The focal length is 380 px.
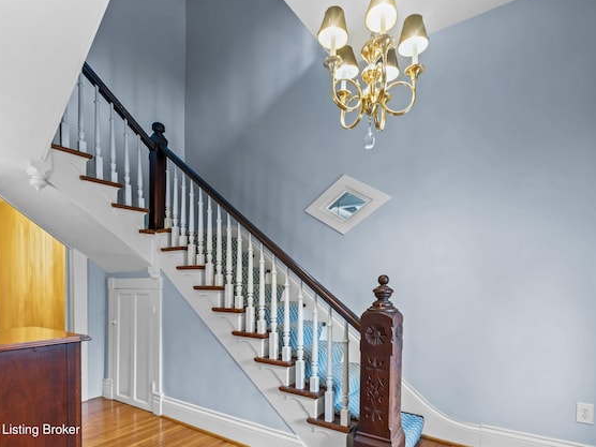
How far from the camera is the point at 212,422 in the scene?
9.11 feet

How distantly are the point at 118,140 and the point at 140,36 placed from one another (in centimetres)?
129

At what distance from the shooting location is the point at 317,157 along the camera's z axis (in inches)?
131

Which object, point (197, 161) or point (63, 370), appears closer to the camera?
point (63, 370)

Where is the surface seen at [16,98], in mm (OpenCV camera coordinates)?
(-1182, -527, 1597)

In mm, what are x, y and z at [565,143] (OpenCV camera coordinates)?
(1645, -495, 2301)

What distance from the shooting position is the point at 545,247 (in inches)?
91.8

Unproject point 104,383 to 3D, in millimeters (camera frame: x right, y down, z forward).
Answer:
(-1839, 1519, 3620)

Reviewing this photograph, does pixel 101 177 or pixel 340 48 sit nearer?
pixel 340 48

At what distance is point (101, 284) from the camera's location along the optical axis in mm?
3709

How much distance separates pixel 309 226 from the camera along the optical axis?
10.9 ft

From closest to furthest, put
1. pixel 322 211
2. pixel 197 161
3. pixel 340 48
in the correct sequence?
pixel 340 48
pixel 322 211
pixel 197 161

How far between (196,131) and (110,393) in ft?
9.48

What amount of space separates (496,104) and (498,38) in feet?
1.51

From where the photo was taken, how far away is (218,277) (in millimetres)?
2828

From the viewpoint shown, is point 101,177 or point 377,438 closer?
point 377,438

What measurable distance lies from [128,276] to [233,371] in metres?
1.47

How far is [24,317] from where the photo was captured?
521 cm

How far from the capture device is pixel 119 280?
11.7 ft

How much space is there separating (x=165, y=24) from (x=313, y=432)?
4.60 metres

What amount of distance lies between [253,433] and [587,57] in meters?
3.19

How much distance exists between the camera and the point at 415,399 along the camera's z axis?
8.67 ft

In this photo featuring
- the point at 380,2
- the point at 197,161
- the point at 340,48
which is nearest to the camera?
the point at 380,2
